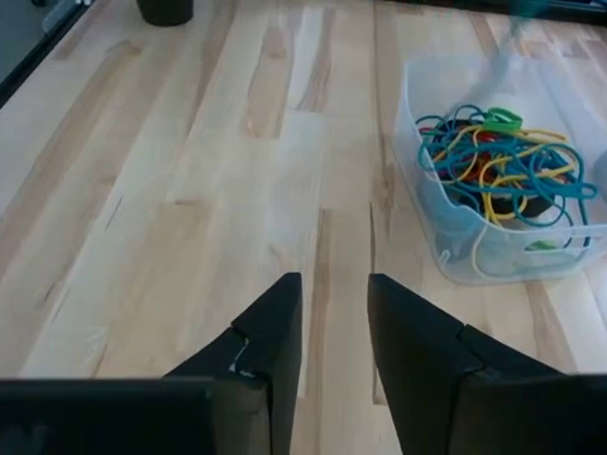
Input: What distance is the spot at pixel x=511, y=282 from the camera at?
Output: Roughly 32.0 cm.
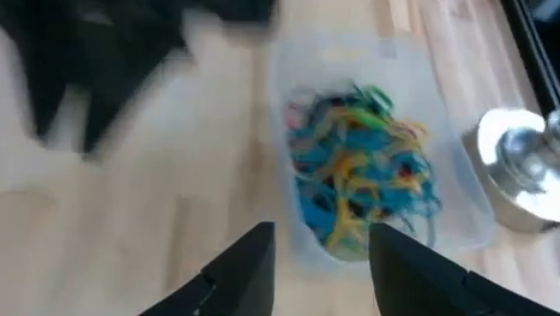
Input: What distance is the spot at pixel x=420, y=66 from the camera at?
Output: Roughly 46.1 cm.
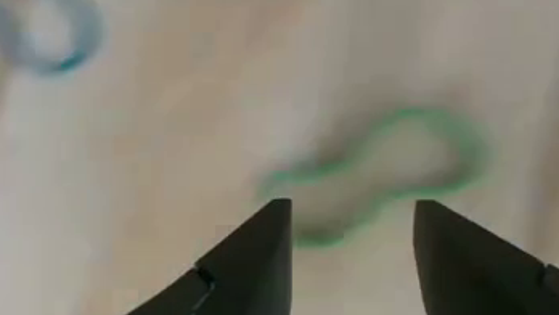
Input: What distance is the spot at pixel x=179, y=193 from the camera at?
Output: Roughly 17.7 cm.
